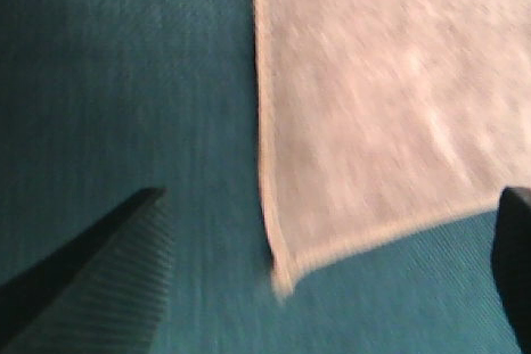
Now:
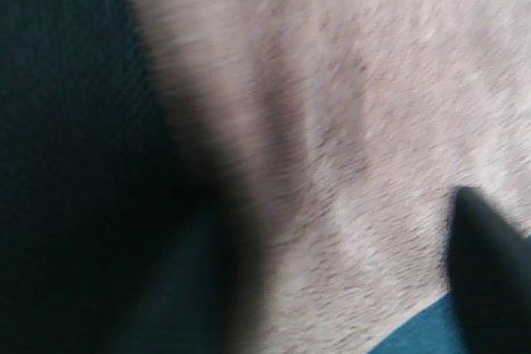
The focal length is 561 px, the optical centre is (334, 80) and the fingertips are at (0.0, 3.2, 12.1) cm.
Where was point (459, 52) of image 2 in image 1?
[514, 36]
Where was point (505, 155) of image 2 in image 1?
out of view
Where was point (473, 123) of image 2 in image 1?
[523, 89]
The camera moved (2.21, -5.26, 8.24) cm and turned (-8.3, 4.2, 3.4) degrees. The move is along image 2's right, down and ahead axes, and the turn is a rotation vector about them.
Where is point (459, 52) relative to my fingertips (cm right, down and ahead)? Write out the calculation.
Same point in image 1: (514, 36)
Lens distortion: small
Without the rotation = (514, 36) rotated by (8.3, -4.2, -3.4) degrees = (468, -55)
Disparity in y = -55 − 52 = -107 px
Pixels from centre = -55 − 80 = -135 px
Depth = (focal length × move down − pixels from centre × move ahead) / disparity = (561 × (-5.26) − (-135) × 8.24) / (-107) = (-2950.86 − (-1112.4)) / (-107) = -1838.46 / (-107) = 17.2 cm
Right of the camera = (x − centre x) × depth / focal length = (459 − 334) × 17.2 / 561 = 3.8 cm
Down from the camera = (y − centre y) × depth / focal length = (52 − 80) × 17.2 / 561 = -0.9 cm
Offset = (right, down, depth) − fingertips = (3.8, -0.9, 17.2) − (0.0, 3.2, 12.1) = (3.8, -4.1, 5.1) cm
Between the fingers? no
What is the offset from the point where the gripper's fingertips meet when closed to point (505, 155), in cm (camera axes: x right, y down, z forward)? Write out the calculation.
Same point in image 1: out of view, so can't triangulate
Depth by eye ≈ 19.9 cm
Right of the camera = (x − centre x) × depth / focal length = (505 − 334) × 19.9 / 561 = 6.1 cm
Down from the camera = (y − centre y) × depth / focal length = (155 − 80) × 19.9 / 561 = 2.7 cm
Offset = (right, down, depth) − fingertips = (6.1, 2.7, 19.9) − (0.0, 3.2, 12.1) = (6.1, -0.5, 7.8) cm
Between the fingers? no
